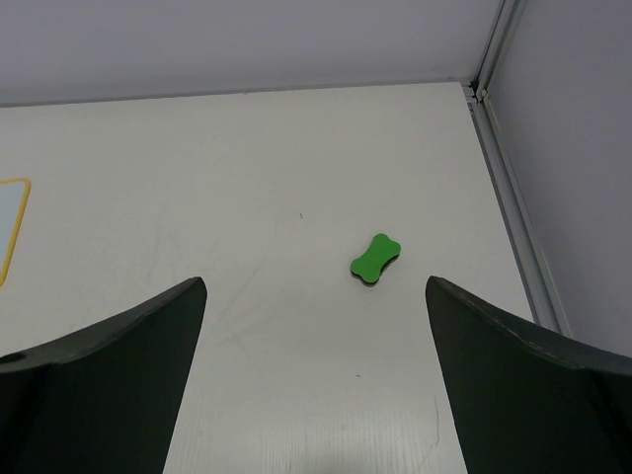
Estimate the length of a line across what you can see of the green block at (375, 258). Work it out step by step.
True size ≈ 3.4 cm
Edges: (366, 251), (386, 267)
Apparent size = √((386 - 366)² + (267 - 251)²) = 26 px
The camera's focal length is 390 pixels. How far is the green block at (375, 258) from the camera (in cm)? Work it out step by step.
Distance from the camera = focal length × true size / apparent size = 390 × 3.4 / 26 = 51.0 cm
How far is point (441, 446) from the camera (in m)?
0.404
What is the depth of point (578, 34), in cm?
46.6
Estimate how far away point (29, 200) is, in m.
0.619
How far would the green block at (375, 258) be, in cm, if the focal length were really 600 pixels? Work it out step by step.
Distance from the camera = focal length × true size / apparent size = 600 × 3.4 / 26 = 78.5 cm
